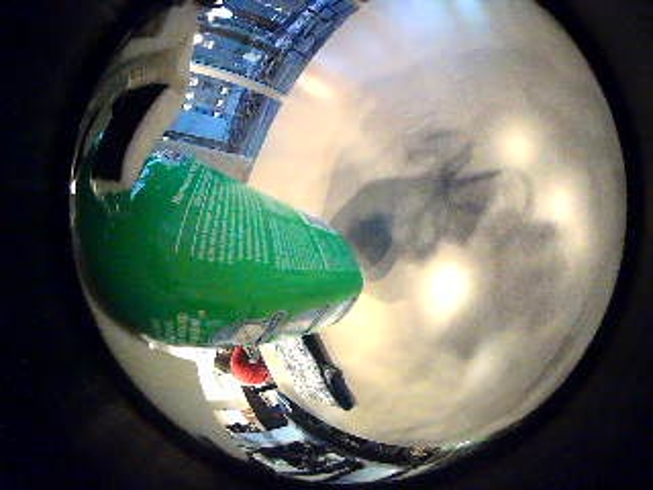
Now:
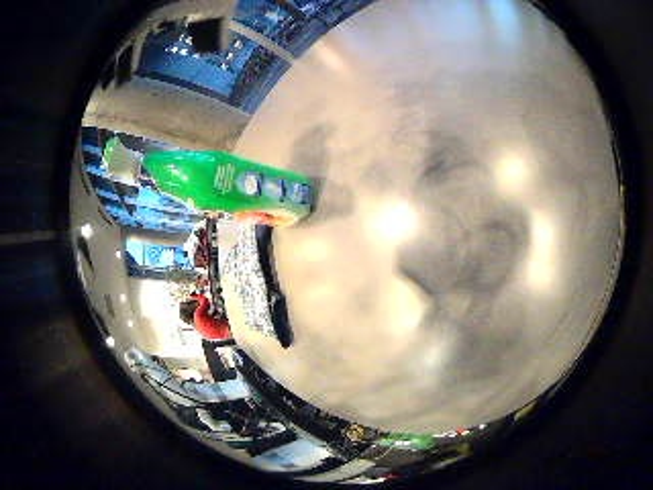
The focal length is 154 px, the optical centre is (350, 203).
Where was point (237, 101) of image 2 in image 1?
[236, 145]
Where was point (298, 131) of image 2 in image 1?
[312, 180]
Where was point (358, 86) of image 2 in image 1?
[376, 112]
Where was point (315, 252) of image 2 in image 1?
[373, 331]
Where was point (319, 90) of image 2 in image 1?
[324, 125]
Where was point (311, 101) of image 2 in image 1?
[317, 139]
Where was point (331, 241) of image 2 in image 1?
[394, 322]
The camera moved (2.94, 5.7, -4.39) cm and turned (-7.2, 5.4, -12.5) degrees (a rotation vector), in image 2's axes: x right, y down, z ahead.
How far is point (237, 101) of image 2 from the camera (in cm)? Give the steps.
Same point in image 1: (236, 145)
Lens distortion: too large to triangulate
Estimated depth ≈ 224.0 cm
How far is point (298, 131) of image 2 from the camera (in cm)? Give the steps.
Same point in image 1: (312, 180)
Lens distortion: too large to triangulate
Estimated depth ≈ 27.3 cm
